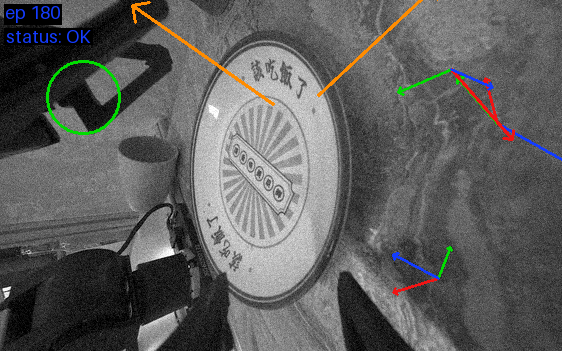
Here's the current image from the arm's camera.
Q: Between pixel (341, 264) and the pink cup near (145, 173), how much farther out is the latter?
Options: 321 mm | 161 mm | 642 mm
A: 161 mm
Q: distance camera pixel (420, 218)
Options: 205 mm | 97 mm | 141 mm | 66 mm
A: 97 mm
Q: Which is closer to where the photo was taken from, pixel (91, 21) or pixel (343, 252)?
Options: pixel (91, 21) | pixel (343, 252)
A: pixel (91, 21)
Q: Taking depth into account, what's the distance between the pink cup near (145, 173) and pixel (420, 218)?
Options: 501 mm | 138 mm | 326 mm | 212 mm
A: 326 mm
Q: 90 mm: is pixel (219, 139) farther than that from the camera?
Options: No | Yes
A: Yes
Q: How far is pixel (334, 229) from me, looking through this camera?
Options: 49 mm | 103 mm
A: 103 mm
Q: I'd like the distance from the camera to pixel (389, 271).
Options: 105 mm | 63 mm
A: 105 mm
